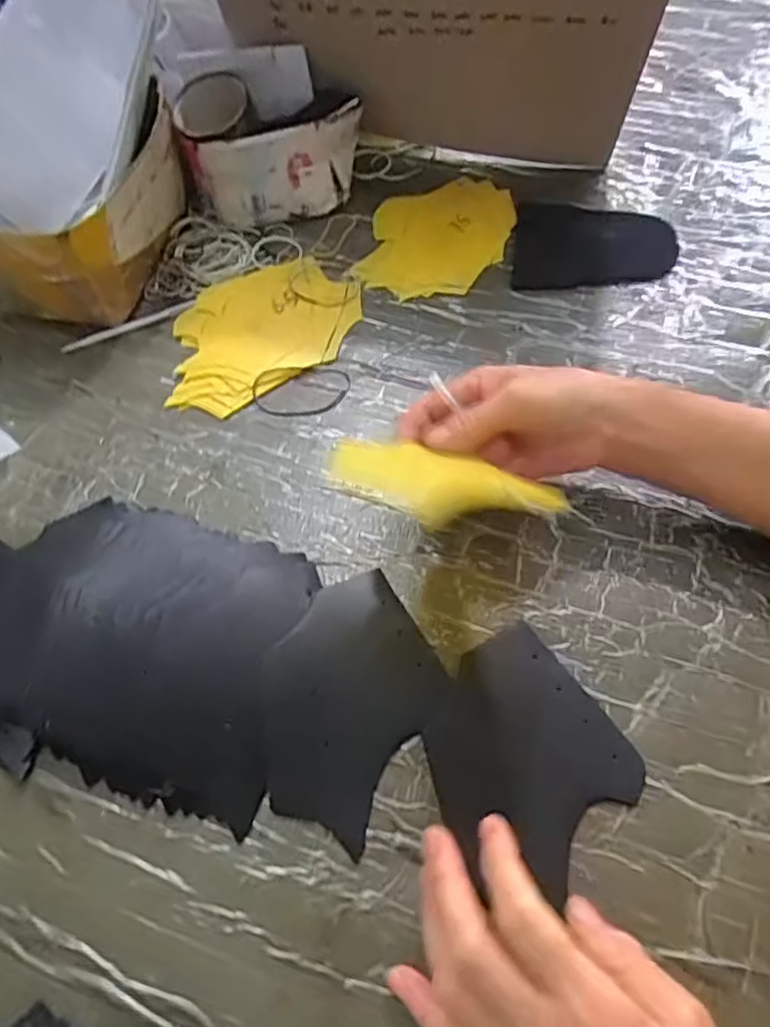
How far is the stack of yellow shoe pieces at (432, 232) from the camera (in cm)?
54.1
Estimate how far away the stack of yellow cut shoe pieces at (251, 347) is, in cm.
50.0
